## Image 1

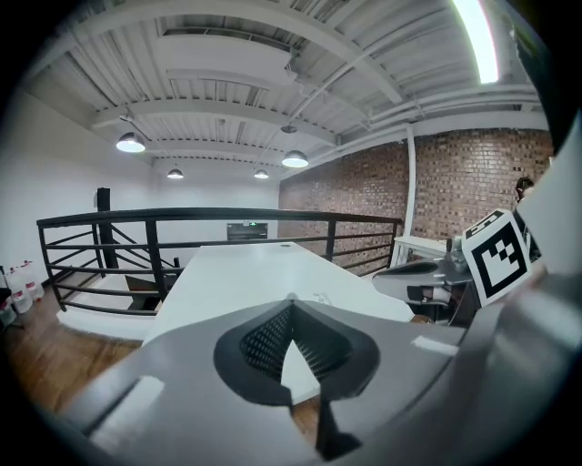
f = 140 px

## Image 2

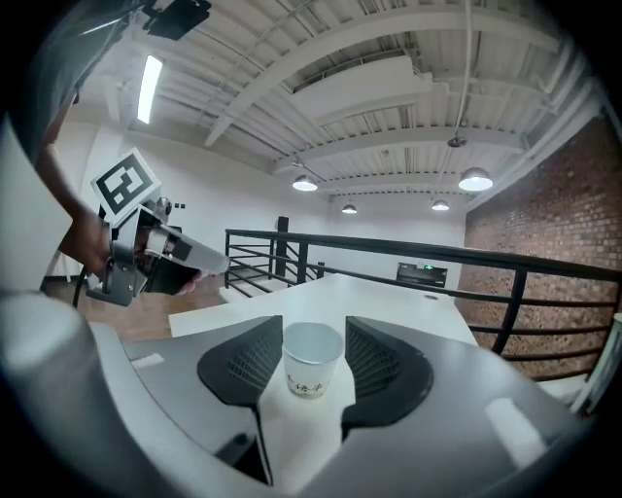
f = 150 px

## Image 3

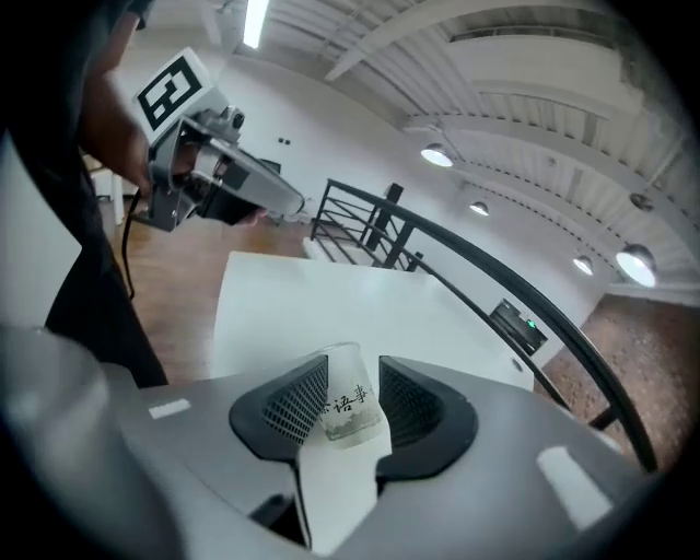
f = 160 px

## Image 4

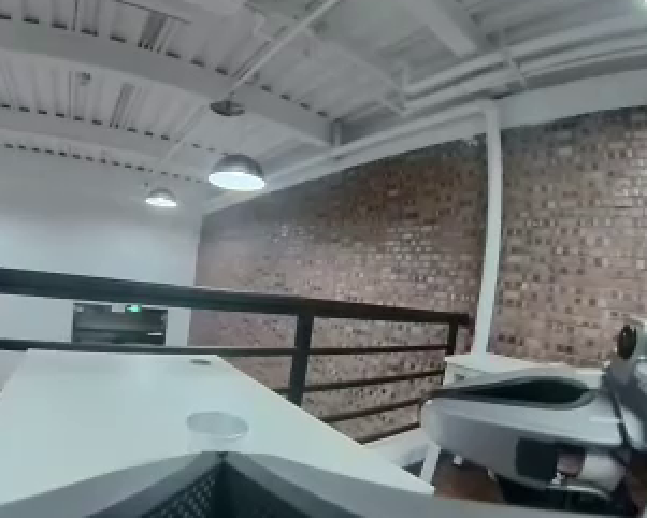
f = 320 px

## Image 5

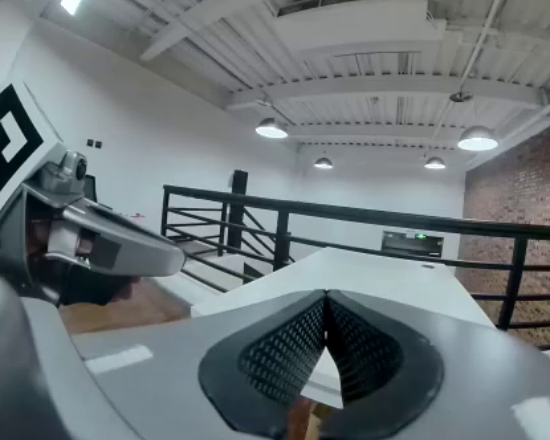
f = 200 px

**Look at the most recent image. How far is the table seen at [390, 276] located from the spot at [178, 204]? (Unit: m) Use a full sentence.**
The straight-line distance between the table seen at [390, 276] and the spot at [178, 204] is 3.66 metres.

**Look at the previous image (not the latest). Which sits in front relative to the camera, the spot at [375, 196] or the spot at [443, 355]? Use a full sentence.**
Of the spot at [375, 196] and the spot at [443, 355], the lower depth value goes to the spot at [443, 355].

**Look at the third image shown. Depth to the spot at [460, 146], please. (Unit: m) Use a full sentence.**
The depth of the spot at [460, 146] is 2.91 metres.

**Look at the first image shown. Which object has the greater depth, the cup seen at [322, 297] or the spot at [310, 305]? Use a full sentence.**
When the cup seen at [322, 297] and the spot at [310, 305] are compared by camera distance, the farther is the cup seen at [322, 297].

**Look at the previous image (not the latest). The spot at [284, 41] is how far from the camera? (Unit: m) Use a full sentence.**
The spot at [284, 41] lies at roughly 2.00 metres from the camera.

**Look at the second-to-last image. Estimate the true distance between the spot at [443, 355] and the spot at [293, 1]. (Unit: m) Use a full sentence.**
The segment joining the spot at [443, 355] and the spot at [293, 1] has a length of 2.86 metres.

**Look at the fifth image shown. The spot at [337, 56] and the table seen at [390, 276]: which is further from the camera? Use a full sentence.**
Between the spot at [337, 56] and the table seen at [390, 276], the one lying at greater depth is the spot at [337, 56].

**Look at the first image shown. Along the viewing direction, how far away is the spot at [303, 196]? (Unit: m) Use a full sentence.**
Measured from the camera, the spot at [303, 196] is 4.55 metres away.

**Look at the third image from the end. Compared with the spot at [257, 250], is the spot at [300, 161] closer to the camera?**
no

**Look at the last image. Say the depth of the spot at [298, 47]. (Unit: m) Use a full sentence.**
Along the camera's viewing axis, the spot at [298, 47] is 1.78 metres out.

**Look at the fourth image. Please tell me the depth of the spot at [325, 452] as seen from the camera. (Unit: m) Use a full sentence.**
The spot at [325, 452] appears at a camera distance of 0.49 metres.

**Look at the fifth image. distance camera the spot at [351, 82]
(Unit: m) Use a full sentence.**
The depth of the spot at [351, 82] is 2.50 metres.

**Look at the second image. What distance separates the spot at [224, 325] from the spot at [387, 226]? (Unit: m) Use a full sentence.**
Going straight from the spot at [224, 325] to the spot at [387, 226] covers 5.91 metres.

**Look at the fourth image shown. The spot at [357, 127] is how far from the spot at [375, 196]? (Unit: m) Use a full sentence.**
The direct distance between the spot at [375, 196] and the spot at [357, 127] works out to 0.87 metres.

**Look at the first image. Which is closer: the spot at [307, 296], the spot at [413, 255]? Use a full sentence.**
The nearer to the camera, of the spot at [307, 296] and the spot at [413, 255], is the spot at [307, 296].

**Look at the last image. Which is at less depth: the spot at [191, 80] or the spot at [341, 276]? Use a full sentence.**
Comparing the spot at [191, 80] with the spot at [341, 276], the nearer to the camera is the spot at [341, 276].

